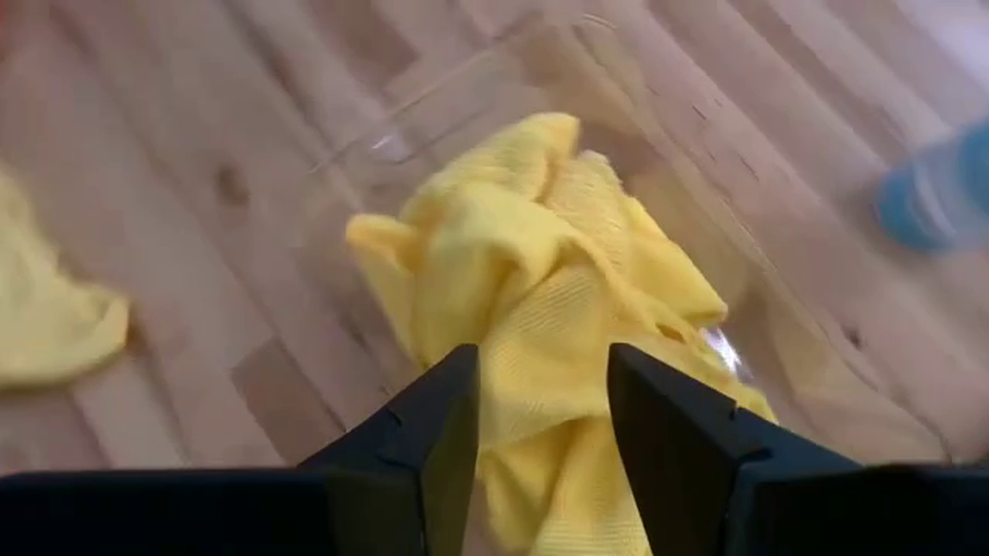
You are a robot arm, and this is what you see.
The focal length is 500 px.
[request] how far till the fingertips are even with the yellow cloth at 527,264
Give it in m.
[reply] 0.083
